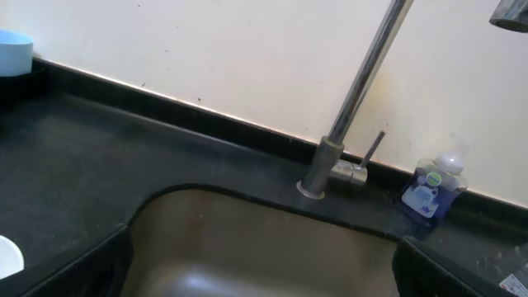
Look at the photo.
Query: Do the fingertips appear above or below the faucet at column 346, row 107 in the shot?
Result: In the shot, the fingertips are below the faucet at column 346, row 107.
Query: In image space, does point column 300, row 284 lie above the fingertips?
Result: No.
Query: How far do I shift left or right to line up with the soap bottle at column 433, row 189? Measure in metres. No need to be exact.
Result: That's 0.26 m right.
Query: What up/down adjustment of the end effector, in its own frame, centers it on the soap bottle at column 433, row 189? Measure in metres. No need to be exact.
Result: Move the gripper 0.18 m down.
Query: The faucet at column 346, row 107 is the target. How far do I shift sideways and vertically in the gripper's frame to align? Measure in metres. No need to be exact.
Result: It's 0.11 m right and 0.04 m down.
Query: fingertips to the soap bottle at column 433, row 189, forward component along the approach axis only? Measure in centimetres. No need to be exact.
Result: About 28 cm along the axis.
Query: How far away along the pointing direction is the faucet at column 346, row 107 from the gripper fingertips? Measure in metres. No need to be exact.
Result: 0.28 m along the approach axis.
